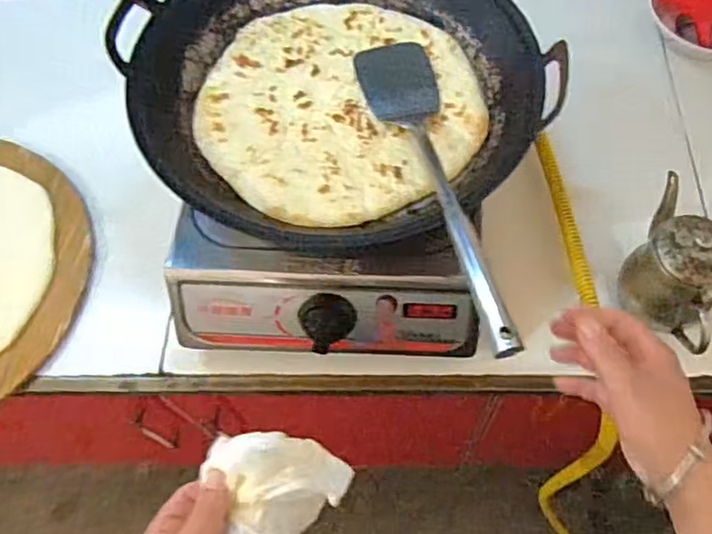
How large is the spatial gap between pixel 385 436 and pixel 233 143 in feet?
2.91

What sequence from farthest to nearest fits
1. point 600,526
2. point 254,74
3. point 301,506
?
point 600,526 > point 254,74 > point 301,506

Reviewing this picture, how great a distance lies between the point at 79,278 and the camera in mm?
729

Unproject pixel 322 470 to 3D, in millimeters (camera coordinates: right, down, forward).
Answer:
(-22, 148, 483)

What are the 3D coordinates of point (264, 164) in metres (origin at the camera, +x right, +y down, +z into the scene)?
(-0.081, -0.095, 0.592)

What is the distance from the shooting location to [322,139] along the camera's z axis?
59.9 centimetres

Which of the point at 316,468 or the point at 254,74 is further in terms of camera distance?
the point at 254,74

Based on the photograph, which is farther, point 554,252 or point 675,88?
point 675,88

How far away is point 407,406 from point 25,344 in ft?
2.65

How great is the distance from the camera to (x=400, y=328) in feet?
1.99

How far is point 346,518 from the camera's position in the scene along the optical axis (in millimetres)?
1310

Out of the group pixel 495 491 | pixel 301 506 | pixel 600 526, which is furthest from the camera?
pixel 495 491

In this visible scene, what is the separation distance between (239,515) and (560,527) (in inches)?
35.66

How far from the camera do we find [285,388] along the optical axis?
0.68 metres

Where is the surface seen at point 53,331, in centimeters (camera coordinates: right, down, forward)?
(-30.5, 6.3, 70.4)

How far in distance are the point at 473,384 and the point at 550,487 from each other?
1.853 feet

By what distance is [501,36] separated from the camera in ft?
2.10

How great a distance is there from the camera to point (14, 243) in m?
0.74

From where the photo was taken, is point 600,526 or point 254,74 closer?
point 254,74

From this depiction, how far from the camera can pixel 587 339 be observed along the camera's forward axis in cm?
41.6

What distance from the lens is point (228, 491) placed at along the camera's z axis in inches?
18.61

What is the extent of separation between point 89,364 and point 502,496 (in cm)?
90.6

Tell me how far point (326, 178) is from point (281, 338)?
0.524 ft
